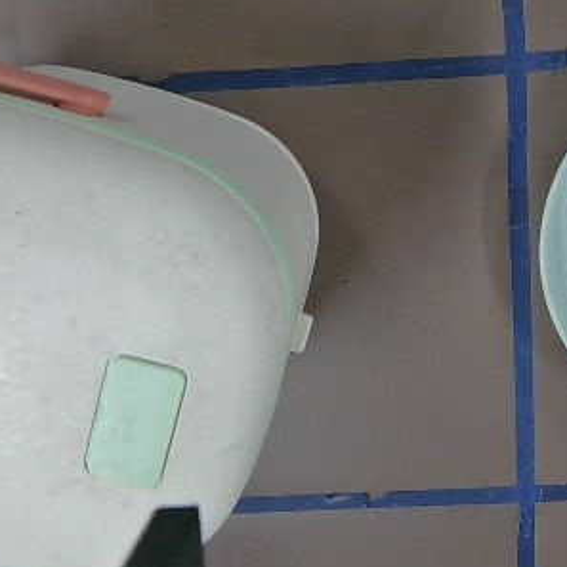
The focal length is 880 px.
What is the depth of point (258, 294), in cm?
29.1
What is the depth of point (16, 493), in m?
0.29
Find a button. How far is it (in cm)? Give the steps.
Location: (140, 390)
Endpoints: (96, 412), (172, 431)
Size in the image = √((172 − 96)² + (431 − 412)²) = 78 px
Actual size ≈ 2.5 cm
Depth = focal length × actual size ÷ size in the image = 880 × 2.5 ÷ 78 = 28.2 cm
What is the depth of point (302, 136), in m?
0.45
